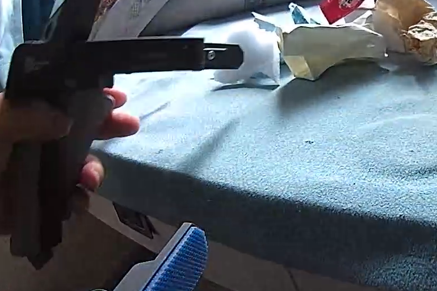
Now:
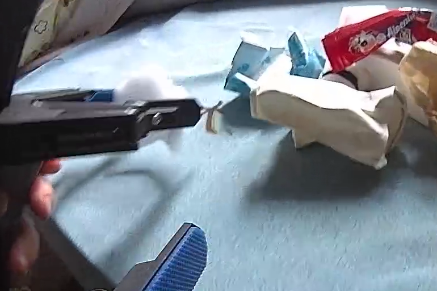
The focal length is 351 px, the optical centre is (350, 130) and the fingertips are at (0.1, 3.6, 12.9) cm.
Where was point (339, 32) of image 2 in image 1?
out of view
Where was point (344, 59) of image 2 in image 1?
[336, 14]
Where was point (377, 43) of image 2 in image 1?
[359, 0]
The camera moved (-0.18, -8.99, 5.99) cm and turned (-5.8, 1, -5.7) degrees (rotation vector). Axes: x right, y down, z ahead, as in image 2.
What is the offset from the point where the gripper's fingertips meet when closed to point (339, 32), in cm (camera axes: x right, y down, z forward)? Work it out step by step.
Same point in image 1: out of view, so can't triangulate
Estimated depth ≈ 24.1 cm
Right of the camera ≈ -0.7 cm
Down from the camera ≈ -6.9 cm
From the fingertips = (right, down, depth) - fingertips = (-0.7, -6.9, 24.1) - (0.1, 3.6, 12.9) = (-0.8, -10.5, 11.2) cm
Is that point where the fingertips would close? no
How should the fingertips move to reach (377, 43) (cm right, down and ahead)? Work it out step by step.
Same point in image 1: (359, 0)
Lens distortion: too large to triangulate
Estimated depth ≈ 23.3 cm
Right of the camera ≈ 1.9 cm
Down from the camera ≈ -5.9 cm
From the fingertips = (right, down, depth) - fingertips = (1.9, -5.9, 23.3) - (0.1, 3.6, 12.9) = (1.8, -9.5, 10.4) cm
Is that point where the fingertips would close? no
